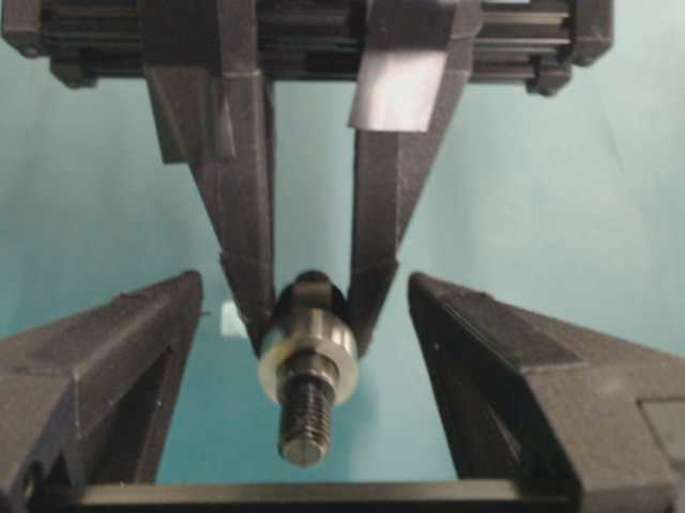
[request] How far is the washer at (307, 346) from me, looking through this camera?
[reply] 10.5 cm
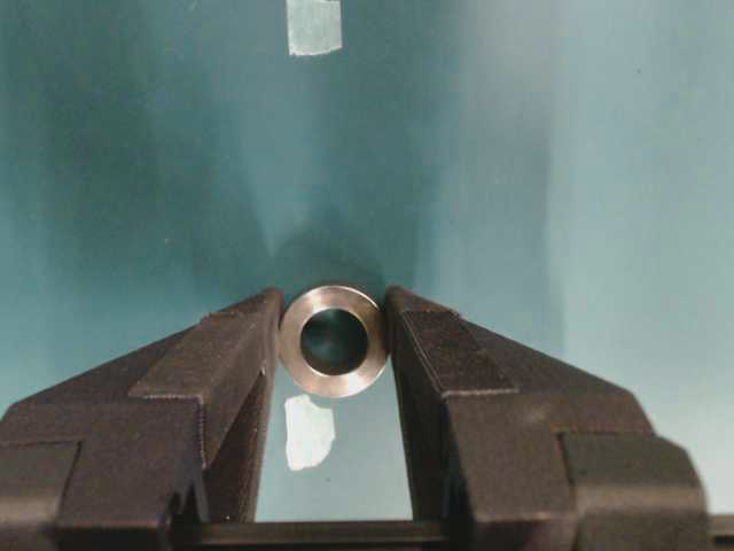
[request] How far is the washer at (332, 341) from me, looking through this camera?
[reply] 16.3 cm
